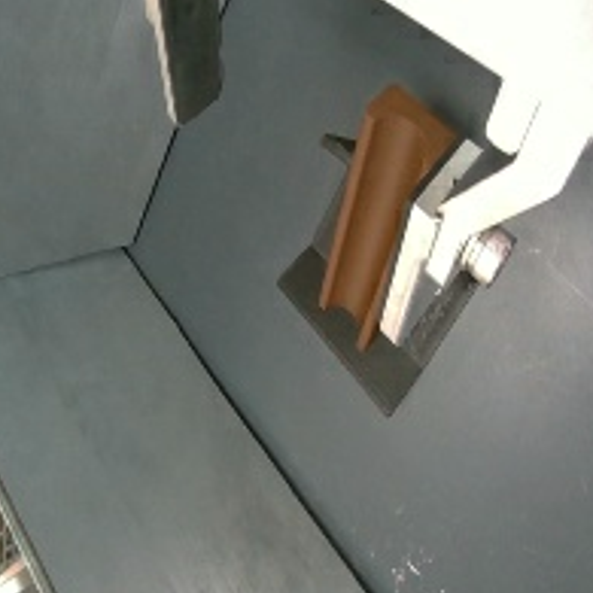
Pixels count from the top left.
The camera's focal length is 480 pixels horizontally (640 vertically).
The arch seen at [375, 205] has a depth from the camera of 30 centimetres.
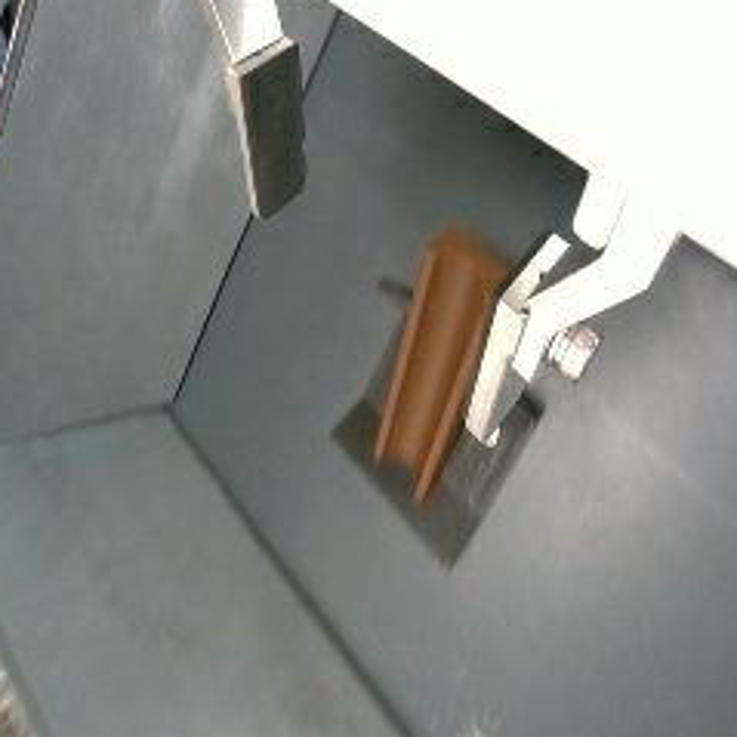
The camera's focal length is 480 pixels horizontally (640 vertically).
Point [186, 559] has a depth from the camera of 43 centimetres.
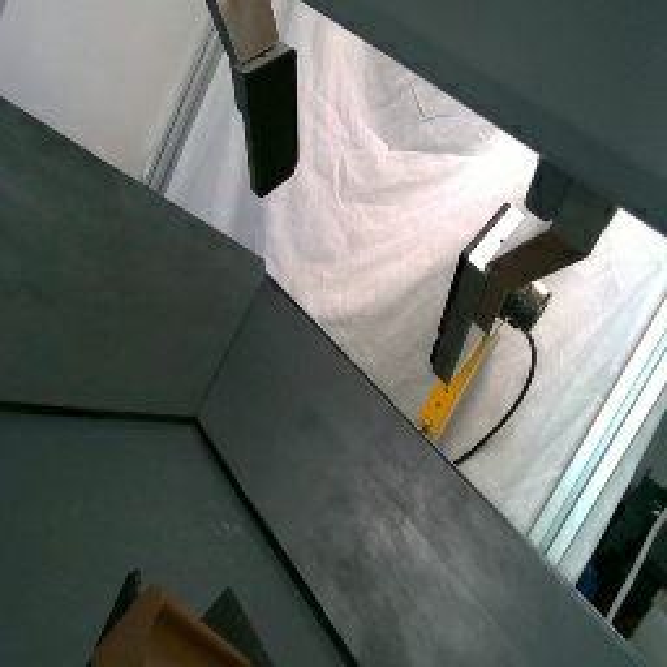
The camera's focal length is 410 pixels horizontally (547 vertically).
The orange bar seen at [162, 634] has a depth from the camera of 16 centimetres.
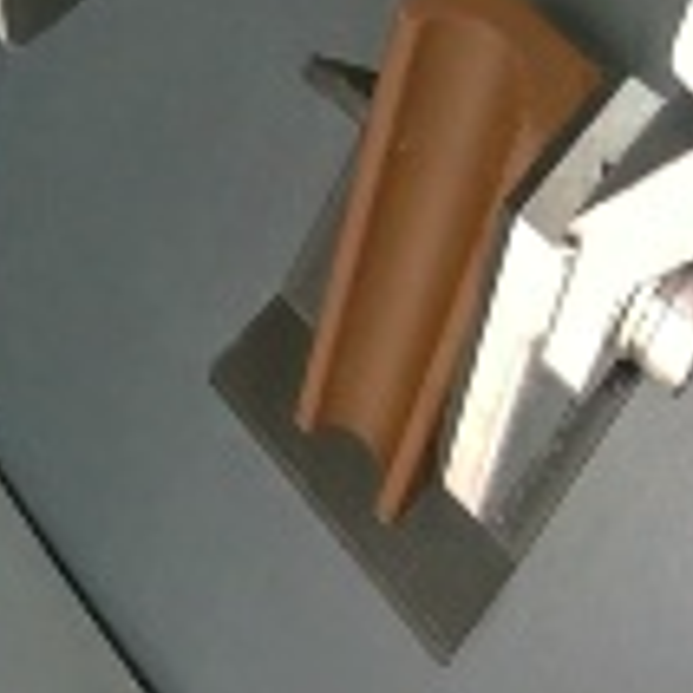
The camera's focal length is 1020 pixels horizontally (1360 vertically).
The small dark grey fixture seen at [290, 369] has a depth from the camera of 39 centimetres.
